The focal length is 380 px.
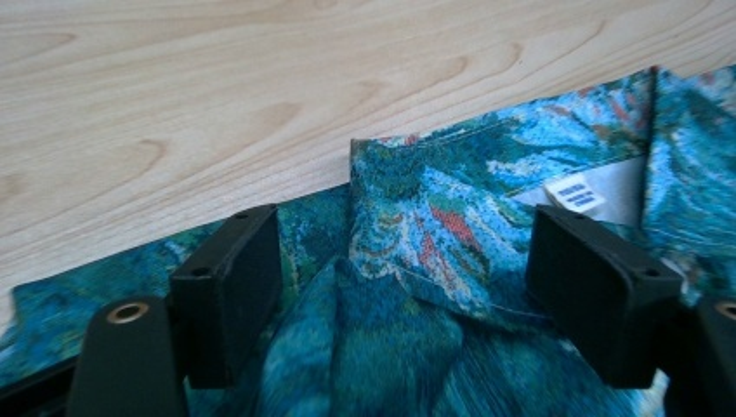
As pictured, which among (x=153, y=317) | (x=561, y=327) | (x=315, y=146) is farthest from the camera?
(x=315, y=146)

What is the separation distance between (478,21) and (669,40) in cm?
11.5

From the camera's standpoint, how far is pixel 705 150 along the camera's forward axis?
13.3 cm

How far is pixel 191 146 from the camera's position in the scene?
0.434 feet

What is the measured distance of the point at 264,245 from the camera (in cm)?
8.3

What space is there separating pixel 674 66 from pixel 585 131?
0.351 ft

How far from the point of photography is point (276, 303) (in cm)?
8.8

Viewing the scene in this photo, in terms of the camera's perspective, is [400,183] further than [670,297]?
Yes

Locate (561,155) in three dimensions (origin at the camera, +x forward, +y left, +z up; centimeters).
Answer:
(13.6, -7.0, 2.0)

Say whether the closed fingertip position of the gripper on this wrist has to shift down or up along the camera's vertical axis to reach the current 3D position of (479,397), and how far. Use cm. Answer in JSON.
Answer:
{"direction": "down", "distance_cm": 3.6}

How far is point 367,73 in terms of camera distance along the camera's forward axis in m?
0.162

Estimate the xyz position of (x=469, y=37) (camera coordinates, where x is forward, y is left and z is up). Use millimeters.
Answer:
(184, -50, 84)

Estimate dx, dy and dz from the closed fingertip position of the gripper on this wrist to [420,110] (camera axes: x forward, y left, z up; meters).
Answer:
(0.043, -0.012, 0.049)

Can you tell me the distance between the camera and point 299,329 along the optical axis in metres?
0.080

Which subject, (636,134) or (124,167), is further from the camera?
(636,134)

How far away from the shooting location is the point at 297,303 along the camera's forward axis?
8.5 cm

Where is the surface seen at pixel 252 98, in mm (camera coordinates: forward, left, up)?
(146, 45, 43)

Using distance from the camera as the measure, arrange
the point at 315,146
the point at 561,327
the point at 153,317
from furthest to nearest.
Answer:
1. the point at 315,146
2. the point at 561,327
3. the point at 153,317

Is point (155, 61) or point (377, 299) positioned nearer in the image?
point (377, 299)

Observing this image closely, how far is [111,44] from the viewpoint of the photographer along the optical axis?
14.8 cm

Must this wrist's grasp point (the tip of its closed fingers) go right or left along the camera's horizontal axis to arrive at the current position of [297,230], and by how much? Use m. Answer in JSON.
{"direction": "left", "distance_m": 0.030}

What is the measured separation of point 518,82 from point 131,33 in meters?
0.168

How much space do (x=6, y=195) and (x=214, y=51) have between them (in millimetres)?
87

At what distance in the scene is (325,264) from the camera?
10.3 cm

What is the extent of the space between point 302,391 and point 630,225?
11.6 cm

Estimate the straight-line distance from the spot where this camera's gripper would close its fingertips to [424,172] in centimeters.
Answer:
2.0
